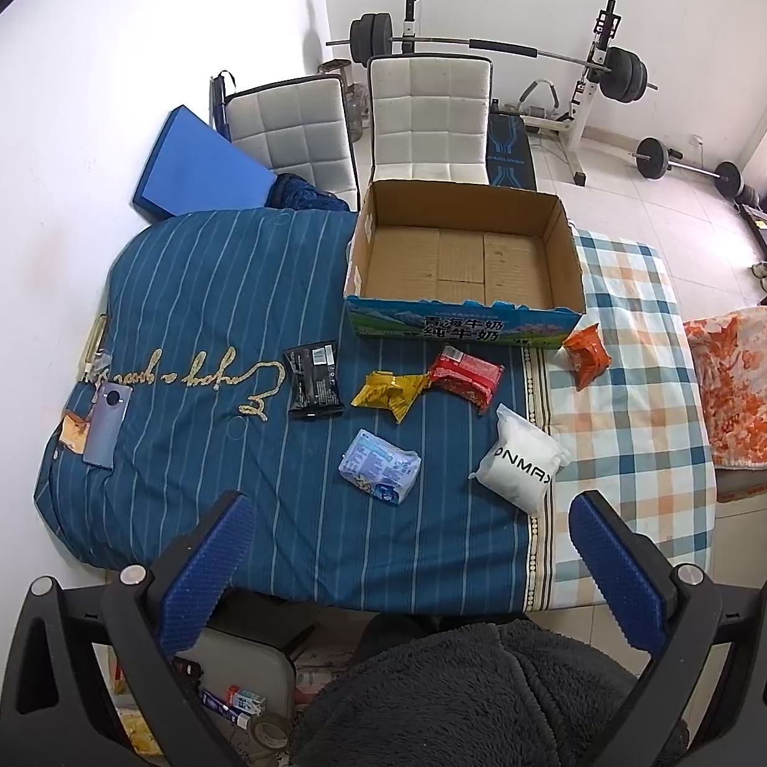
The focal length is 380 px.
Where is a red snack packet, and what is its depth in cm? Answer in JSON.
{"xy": [455, 371], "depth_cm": 53.5}
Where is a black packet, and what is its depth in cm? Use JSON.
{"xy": [313, 363], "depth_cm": 55.6}
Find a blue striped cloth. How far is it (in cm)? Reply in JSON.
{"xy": [247, 281], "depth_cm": 61.8}
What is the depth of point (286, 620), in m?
0.899
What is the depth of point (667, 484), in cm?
48.7
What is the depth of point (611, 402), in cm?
54.1
